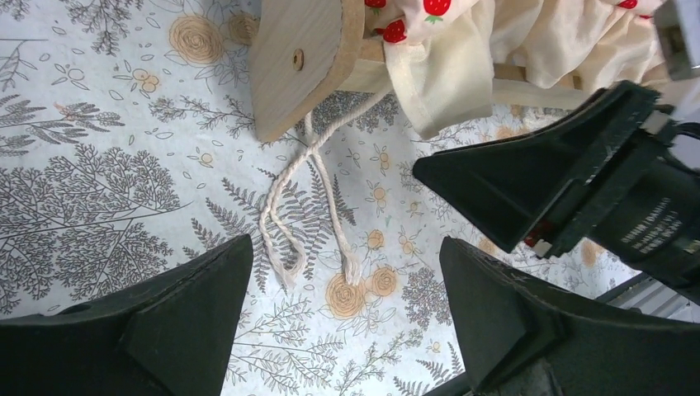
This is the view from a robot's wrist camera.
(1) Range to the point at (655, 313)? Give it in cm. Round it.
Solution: About 59 cm.
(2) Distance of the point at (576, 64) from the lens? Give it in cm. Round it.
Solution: Close to 27 cm.
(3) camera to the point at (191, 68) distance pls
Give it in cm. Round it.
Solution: Its depth is about 27 cm.
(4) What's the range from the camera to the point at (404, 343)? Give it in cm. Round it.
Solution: Roughly 33 cm from the viewpoint.
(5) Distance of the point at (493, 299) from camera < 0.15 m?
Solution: Yep
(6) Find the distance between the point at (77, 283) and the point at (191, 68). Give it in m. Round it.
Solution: About 0.17 m.
